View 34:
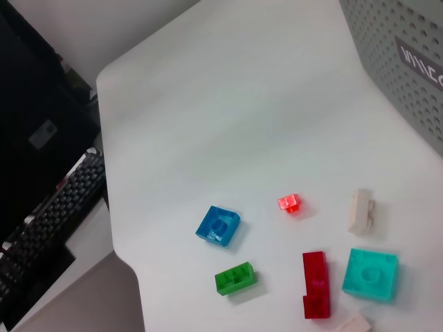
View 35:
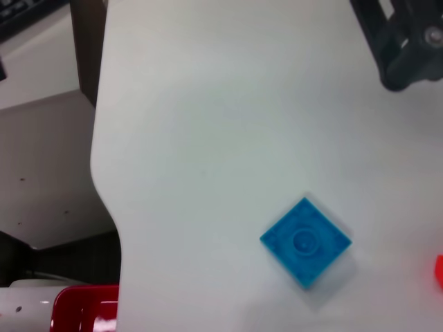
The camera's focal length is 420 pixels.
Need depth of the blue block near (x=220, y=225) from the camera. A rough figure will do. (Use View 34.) 38 centimeters.
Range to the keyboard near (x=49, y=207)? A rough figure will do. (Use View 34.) 86 centimeters.
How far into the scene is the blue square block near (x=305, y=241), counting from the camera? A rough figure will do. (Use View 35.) 20 centimeters.
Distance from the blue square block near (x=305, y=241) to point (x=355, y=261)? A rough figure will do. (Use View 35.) 3 centimeters.
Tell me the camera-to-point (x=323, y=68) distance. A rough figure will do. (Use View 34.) 45 centimeters.
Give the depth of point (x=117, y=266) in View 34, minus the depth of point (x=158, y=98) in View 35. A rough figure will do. 49 centimeters.
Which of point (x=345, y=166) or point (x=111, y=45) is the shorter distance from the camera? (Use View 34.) Point (x=345, y=166).
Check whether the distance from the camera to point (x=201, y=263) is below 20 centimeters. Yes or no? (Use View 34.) No.
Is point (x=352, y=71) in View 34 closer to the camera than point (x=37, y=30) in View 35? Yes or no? Yes.
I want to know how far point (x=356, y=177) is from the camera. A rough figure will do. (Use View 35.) 22 centimeters.
